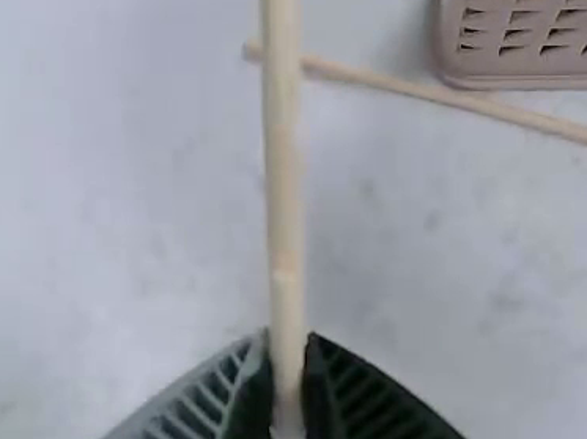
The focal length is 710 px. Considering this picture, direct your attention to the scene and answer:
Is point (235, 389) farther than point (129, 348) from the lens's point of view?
No

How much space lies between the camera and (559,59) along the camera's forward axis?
0.278 meters

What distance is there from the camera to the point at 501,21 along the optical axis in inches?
9.84

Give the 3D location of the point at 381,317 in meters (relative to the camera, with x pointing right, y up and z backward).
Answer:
(0.037, -0.040, -0.292)

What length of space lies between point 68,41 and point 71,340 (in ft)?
0.463

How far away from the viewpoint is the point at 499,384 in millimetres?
280

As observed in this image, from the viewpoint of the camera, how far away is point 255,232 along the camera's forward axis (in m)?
0.308

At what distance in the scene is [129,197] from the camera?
0.322m

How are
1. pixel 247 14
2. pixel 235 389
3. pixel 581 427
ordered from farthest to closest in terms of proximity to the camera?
pixel 247 14
pixel 581 427
pixel 235 389

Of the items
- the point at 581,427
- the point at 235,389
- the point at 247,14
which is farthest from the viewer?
the point at 247,14

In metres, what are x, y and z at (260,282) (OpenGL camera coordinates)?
(-0.014, -0.027, -0.304)

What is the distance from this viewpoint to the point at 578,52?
27.3cm

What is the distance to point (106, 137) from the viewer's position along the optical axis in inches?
13.01

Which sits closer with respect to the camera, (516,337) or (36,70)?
(516,337)

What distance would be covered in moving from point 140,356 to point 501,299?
15.3 centimetres

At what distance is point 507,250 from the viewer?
0.289m

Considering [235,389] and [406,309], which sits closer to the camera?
[235,389]

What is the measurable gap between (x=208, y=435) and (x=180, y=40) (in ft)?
0.852

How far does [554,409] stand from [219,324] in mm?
140

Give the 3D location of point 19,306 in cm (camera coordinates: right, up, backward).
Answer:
(-12.1, -3.8, -32.1)

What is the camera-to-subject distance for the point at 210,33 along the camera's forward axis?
13.08 inches

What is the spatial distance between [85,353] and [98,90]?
121 millimetres

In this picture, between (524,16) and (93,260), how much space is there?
20.4 centimetres
